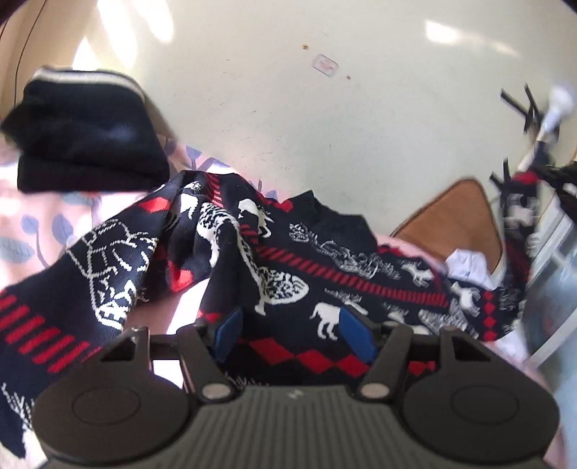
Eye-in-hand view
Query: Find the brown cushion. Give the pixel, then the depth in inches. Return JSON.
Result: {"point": [454, 220], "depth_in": 20}
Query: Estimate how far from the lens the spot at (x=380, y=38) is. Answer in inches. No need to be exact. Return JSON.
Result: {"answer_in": 12}
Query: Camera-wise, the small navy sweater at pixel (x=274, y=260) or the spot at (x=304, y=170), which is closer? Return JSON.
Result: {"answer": "small navy sweater at pixel (x=274, y=260)"}
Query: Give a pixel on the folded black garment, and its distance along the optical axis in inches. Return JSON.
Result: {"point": [87, 137], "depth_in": 7}
